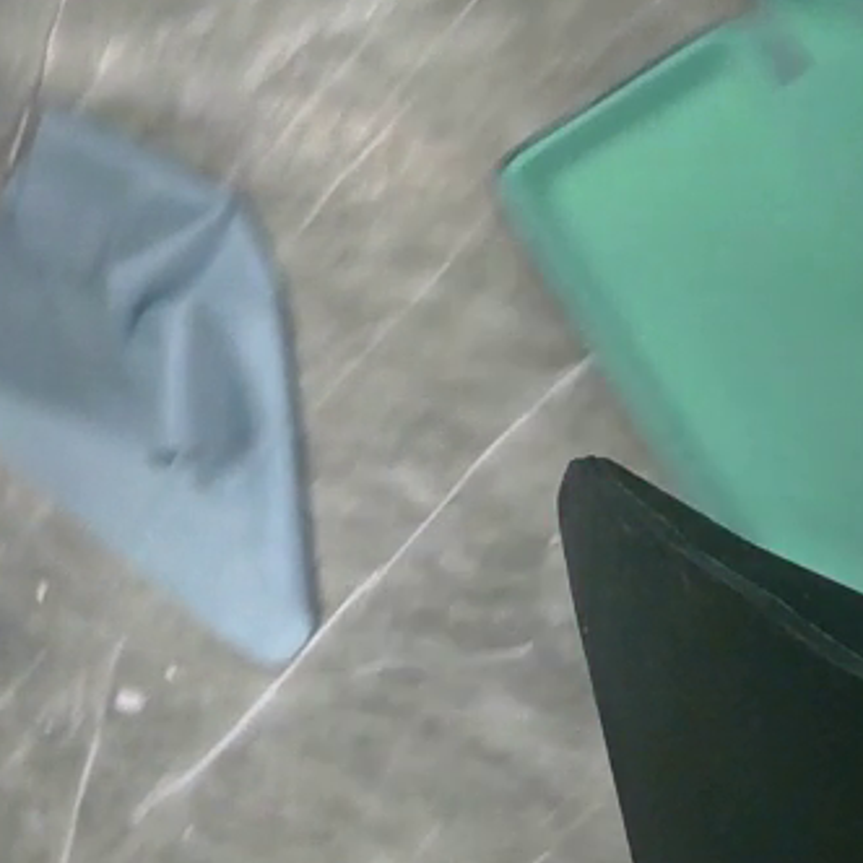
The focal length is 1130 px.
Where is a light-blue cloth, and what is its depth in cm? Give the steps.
Position in the image: (102, 349)
Edge pixels: (68, 511), (269, 262)
Apparent span = sqrt((269 - 68)**2 + (511 - 262)**2) = 320 px
Physical span ~ 8.9 cm
Depth = focal length * physical span / apparent span = 1130 * 8.9 / 320 = 31.4 cm
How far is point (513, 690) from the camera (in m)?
0.277
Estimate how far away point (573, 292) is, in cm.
27.0
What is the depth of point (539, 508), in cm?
27.5
